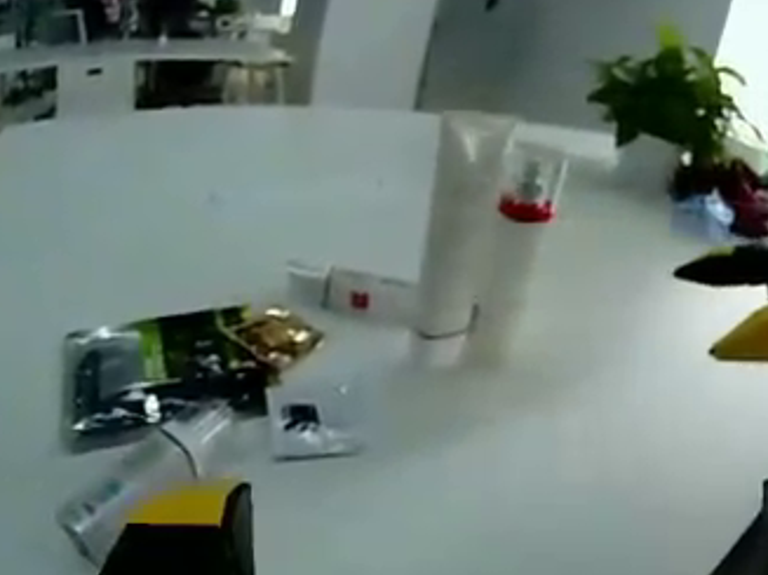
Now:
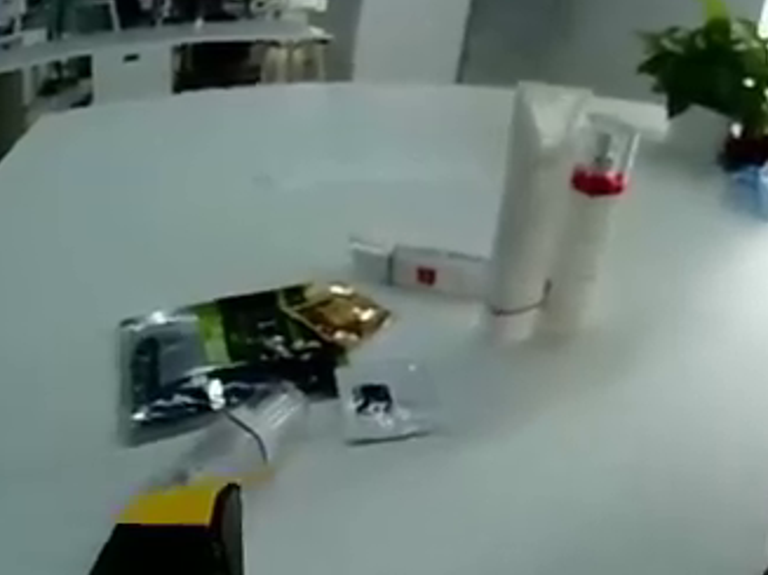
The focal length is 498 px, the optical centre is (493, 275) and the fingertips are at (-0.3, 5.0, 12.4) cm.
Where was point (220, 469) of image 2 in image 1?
[151, 480]
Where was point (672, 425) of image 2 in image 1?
[598, 449]
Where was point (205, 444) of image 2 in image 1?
[138, 456]
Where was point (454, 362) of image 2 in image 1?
[382, 384]
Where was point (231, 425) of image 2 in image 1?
[163, 439]
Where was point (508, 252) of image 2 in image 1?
[435, 277]
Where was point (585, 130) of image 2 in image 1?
[514, 157]
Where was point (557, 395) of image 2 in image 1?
[482, 418]
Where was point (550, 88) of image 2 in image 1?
[482, 114]
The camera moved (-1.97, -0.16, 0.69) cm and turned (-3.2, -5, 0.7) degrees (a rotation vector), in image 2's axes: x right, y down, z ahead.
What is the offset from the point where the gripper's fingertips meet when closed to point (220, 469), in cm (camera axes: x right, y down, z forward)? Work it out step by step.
Same point in image 1: (151, 480)
Lens distortion: too large to triangulate
Depth ≈ 20.1 cm
Right of the camera ≈ -13.2 cm
Down from the camera ≈ 9.4 cm
From the fingertips = (right, down, depth) - fingertips = (-13.2, 9.4, 20.1) - (-0.3, 5.0, 12.4) = (-12.9, 4.4, 7.7) cm
Would closing now pinch that exact spot? no
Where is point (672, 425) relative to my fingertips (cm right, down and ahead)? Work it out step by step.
Same point in image 1: (598, 449)
Lens distortion: too large to triangulate
Depth ≈ 31.6 cm
Right of the camera ≈ 12.4 cm
Down from the camera ≈ 10.3 cm
From the fingertips = (right, down, depth) - fingertips = (12.4, 10.3, 31.6) - (-0.3, 5.0, 12.4) = (12.7, 5.3, 19.2) cm
Would closing now pinch that exact spot? no
